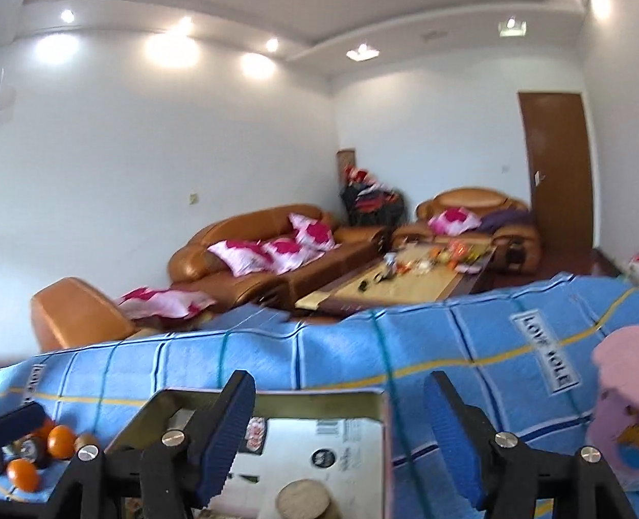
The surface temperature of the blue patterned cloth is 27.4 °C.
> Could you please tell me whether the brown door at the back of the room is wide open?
No, it's closed
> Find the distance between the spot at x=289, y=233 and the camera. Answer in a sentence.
That's 3.04 meters.
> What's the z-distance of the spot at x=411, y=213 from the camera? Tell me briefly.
Estimated at 4.04 meters.
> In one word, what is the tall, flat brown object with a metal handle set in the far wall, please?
Door
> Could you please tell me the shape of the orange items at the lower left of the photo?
Round, like balls
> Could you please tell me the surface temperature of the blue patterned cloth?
27.4 °C
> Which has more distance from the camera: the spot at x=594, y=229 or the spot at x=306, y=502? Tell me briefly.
The spot at x=594, y=229, by depth.
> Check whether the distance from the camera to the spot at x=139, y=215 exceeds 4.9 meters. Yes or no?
No.
